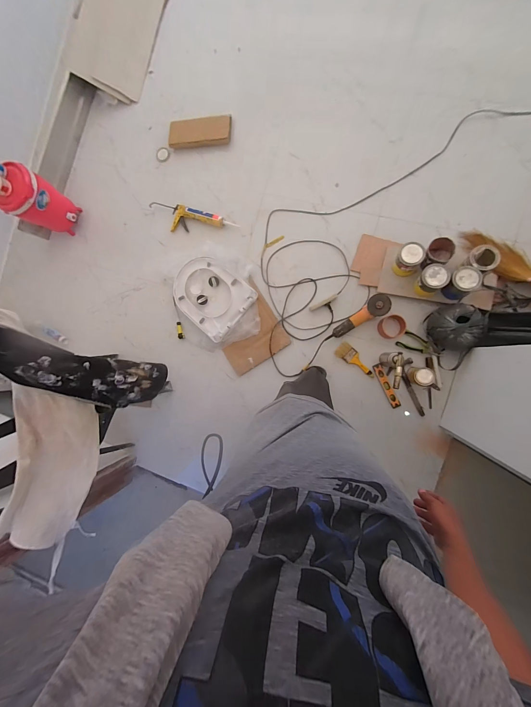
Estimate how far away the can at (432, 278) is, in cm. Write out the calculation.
Endpoints: (417, 280), (450, 280)
True span ≈ 14.2 cm
Span in pixels = 450 - 417 = 33 px
Focal length ≈ 270 px
Depth = focal length · true span / span in pixels = 270 · 14.2 / 33 = 116.2 cm
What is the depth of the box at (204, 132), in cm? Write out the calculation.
Endpoints: (168, 135), (231, 129)
True span ≈ 34.5 cm
Span in pixels = √((231 - 168)² + (135 - 129)²) = 63 px
Depth = focal length · true span / span in pixels = 270 · 34.5 / 63 = 147.9 cm
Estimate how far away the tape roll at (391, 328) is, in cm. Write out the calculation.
Endpoints: (376, 327), (406, 327)
True span ≈ 13.6 cm
Span in pixels = 406 - 376 = 30 px
Depth = focal length · true span / span in pixels = 270 · 13.6 / 30 = 122.4 cm
